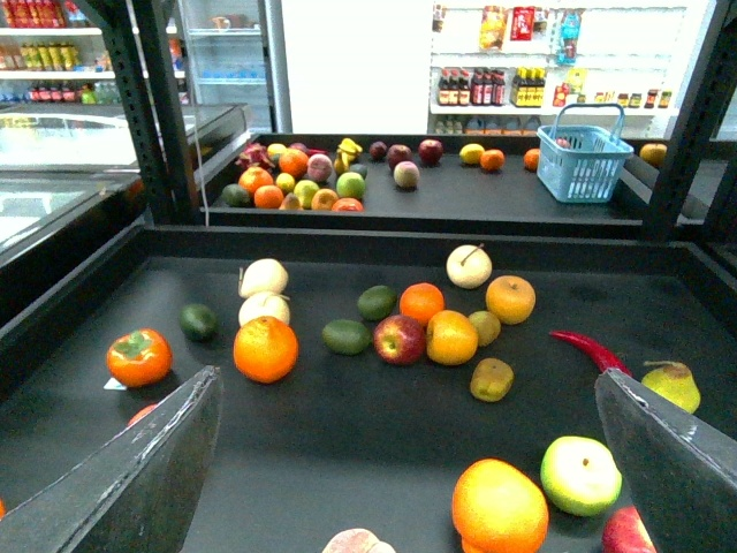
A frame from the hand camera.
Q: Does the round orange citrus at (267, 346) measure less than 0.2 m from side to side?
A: Yes
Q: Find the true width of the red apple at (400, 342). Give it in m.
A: 0.081
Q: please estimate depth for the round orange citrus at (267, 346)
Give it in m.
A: 0.667
